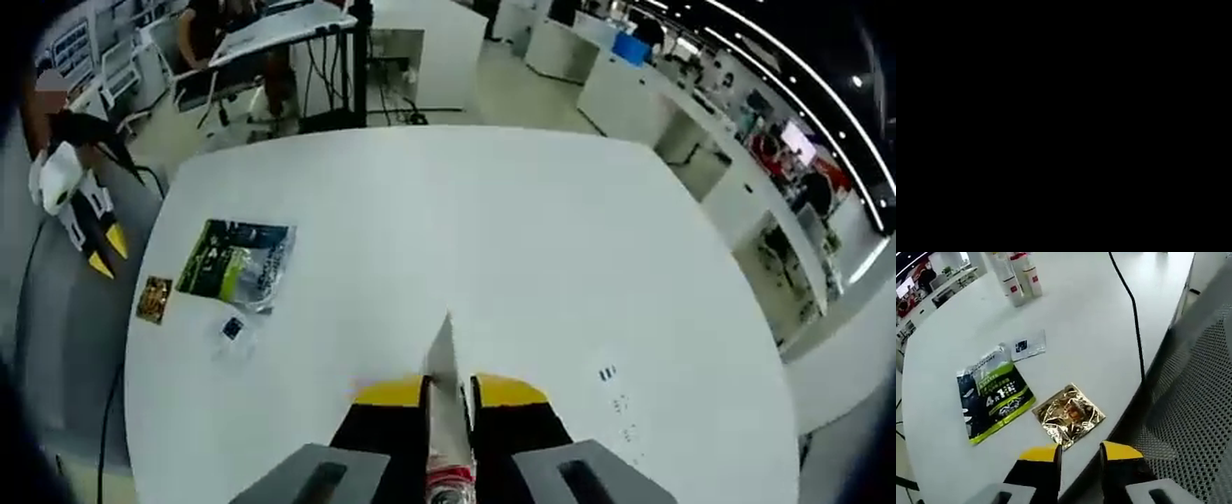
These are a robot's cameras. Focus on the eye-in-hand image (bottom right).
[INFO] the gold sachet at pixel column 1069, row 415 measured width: 0.060 m
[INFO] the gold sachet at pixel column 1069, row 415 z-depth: 0.182 m
